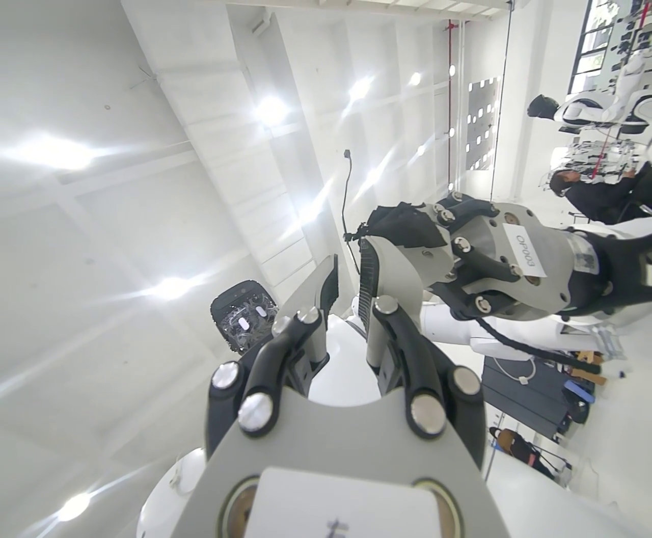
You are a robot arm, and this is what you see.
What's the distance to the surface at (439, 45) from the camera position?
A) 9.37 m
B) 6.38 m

B

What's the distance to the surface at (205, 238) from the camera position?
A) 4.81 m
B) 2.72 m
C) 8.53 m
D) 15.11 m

A

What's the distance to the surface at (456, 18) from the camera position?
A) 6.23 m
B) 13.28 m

A

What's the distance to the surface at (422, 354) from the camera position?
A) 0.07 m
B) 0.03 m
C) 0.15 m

A

